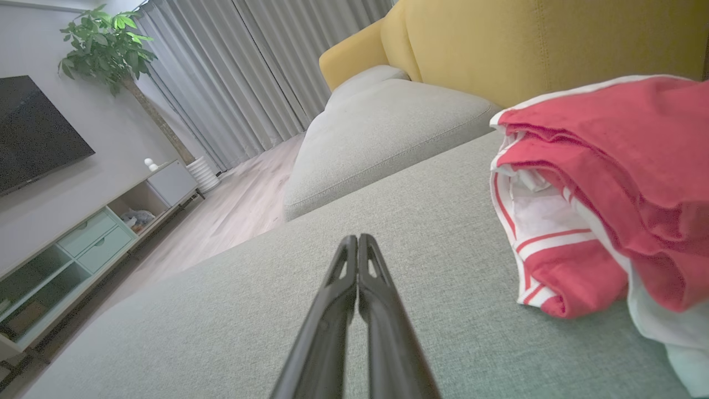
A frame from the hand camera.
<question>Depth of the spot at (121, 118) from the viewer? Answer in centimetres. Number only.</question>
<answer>265.9</answer>
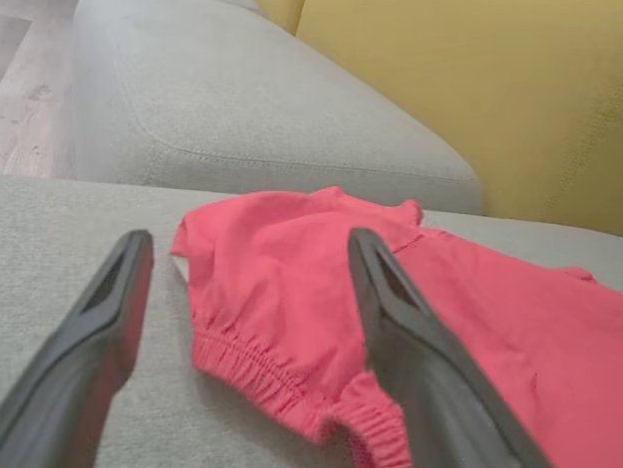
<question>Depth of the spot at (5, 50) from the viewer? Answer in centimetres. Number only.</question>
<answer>150.2</answer>
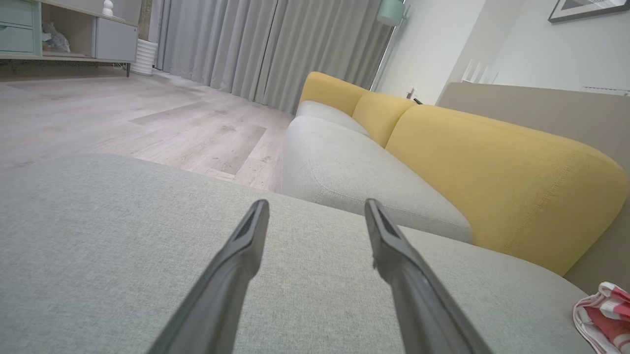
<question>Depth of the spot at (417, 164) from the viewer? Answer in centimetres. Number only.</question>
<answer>122.8</answer>
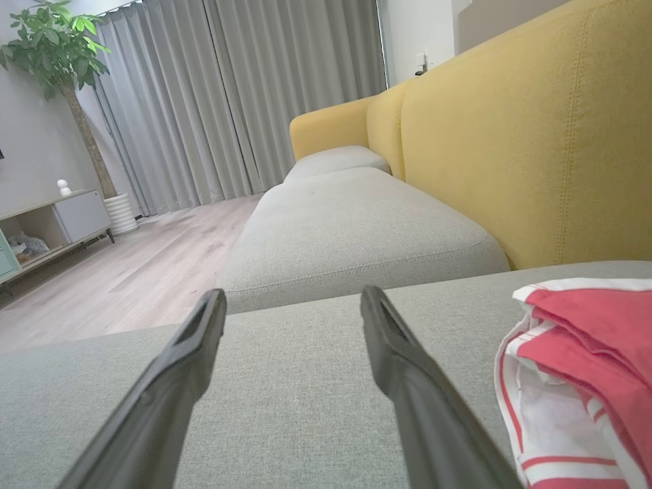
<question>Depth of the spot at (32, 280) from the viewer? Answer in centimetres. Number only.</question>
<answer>217.2</answer>
